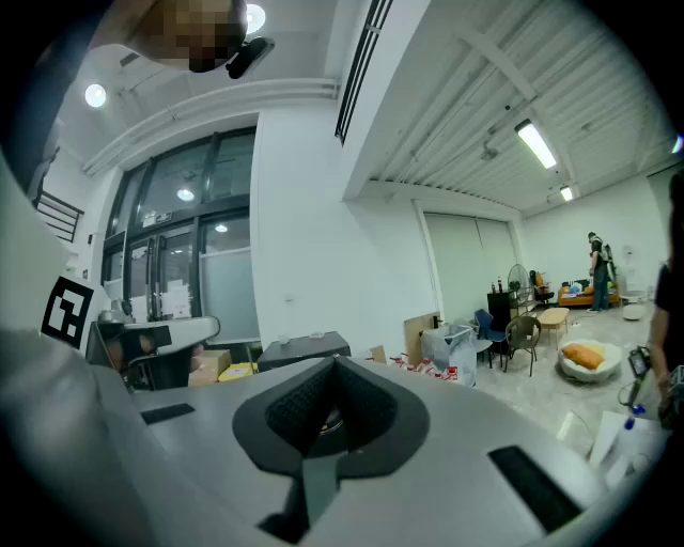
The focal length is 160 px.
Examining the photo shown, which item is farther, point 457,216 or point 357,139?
point 457,216

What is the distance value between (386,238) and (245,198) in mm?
1949

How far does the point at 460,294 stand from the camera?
2.318 meters

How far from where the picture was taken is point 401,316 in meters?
1.881

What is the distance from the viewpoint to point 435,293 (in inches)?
79.38

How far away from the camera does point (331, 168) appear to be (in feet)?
6.412

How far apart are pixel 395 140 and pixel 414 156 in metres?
0.325

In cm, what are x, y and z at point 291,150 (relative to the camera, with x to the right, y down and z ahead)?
(-67.4, -178.5, 187.5)

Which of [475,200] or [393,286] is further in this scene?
[475,200]

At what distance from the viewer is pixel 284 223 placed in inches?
68.47

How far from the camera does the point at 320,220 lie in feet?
5.996

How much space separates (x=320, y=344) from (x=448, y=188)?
295.3 centimetres

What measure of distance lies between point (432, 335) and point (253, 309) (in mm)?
2167

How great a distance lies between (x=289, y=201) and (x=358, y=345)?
186.9cm

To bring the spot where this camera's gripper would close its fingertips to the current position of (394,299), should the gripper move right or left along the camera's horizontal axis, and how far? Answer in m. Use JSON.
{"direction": "right", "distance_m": 0.684}

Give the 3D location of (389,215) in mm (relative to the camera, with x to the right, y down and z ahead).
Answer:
(677, -830, 2039)

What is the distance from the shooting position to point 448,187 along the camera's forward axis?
2.145 meters

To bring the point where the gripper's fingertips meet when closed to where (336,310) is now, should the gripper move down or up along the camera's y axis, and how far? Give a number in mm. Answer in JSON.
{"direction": "down", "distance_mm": 314}

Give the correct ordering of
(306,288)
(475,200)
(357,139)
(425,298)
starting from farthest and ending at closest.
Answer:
(475,200) → (425,298) → (306,288) → (357,139)

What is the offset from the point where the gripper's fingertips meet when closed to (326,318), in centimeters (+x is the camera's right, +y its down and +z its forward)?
(-13.1, 40.2, 159.8)

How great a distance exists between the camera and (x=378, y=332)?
5.894 feet

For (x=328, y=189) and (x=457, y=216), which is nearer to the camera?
(x=328, y=189)

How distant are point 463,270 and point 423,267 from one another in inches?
42.01

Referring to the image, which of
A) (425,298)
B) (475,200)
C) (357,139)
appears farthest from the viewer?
(475,200)

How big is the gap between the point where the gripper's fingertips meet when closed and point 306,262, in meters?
1.682

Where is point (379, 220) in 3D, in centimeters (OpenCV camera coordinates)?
(52.8, -73.1, 199.6)

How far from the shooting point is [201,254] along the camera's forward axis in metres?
1.762
